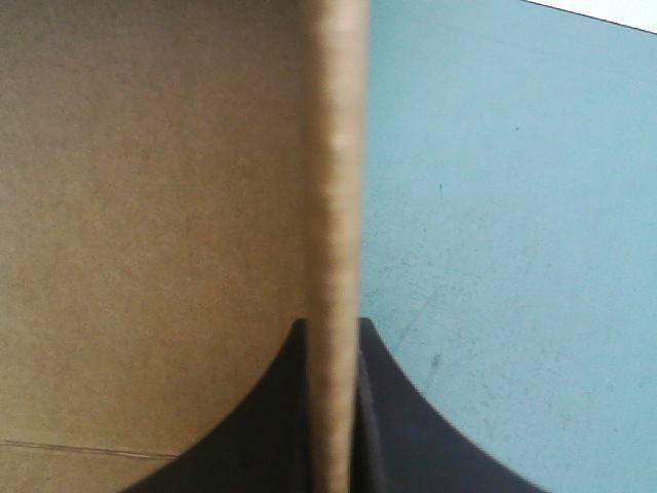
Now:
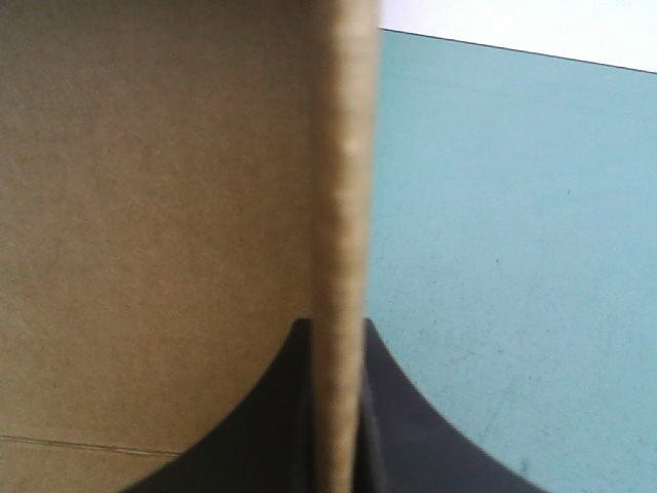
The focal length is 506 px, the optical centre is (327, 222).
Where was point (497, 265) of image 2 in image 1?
[437, 187]
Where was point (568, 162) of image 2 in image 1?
[518, 97]
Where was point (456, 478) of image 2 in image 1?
on the gripper
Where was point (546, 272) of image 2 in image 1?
[481, 196]
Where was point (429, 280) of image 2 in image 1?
[373, 196]
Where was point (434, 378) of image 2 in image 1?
[365, 281]
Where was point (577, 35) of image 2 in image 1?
out of view
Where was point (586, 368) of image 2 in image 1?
[503, 282]
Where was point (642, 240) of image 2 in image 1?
[574, 174]
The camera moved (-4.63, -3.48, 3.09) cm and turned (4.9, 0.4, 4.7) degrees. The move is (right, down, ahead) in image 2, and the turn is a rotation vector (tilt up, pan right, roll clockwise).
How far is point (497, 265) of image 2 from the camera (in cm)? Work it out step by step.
Match in image 1: (437, 187)
Lens distortion: small
With the camera's turn undone = (437, 187) rotated by (-4.9, -0.4, -4.7) degrees = (432, 222)
Parallax in x = 432 − 497 = -65 px
Pixels from centre = 432 − 327 = 105 px
Depth = (focal length × move right − pixels from centre × move ahead) ÷ parallax = (506 × (-4.63) − 105 × 3.09) ÷ (-65) = (-2342.78 − 324.45) ÷ (-65) = -2667.23 ÷ (-65) = 41.0 cm
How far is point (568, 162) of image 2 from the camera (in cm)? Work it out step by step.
Match in image 1: (518, 97)
Lens distortion: small
With the camera's turn undone = (518, 97) rotated by (-4.9, -0.4, -4.7) degrees = (502, 128)
Parallax in x = 502 − 568 = -66 px
Pixels from centre = 502 − 327 = 175 px
Depth = (focal length × move right − pixels from centre × move ahead) ÷ parallax = (506 × (-4.63) − 175 × 3.09) ÷ (-66) = (-2342.78 − 540.75) ÷ (-66) = -2883.53 ÷ (-66) = 43.7 cm
